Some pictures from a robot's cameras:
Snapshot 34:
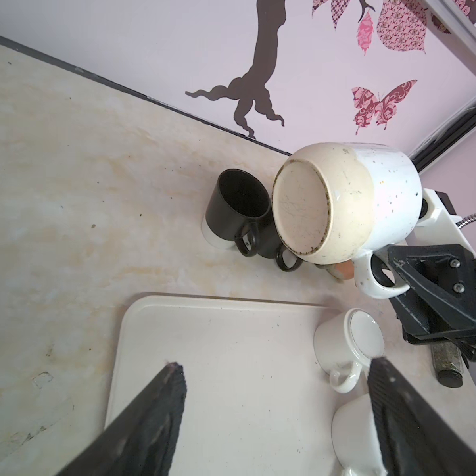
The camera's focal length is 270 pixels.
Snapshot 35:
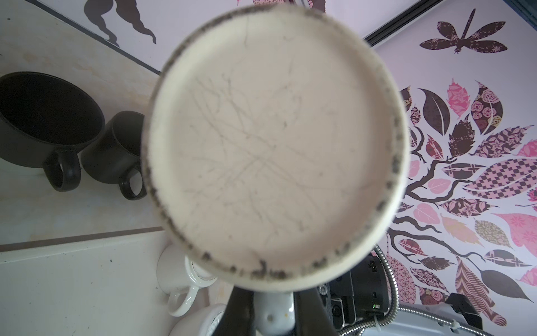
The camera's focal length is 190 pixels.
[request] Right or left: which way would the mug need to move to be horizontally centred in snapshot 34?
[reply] Left
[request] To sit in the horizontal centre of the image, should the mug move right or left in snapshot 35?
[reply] Right
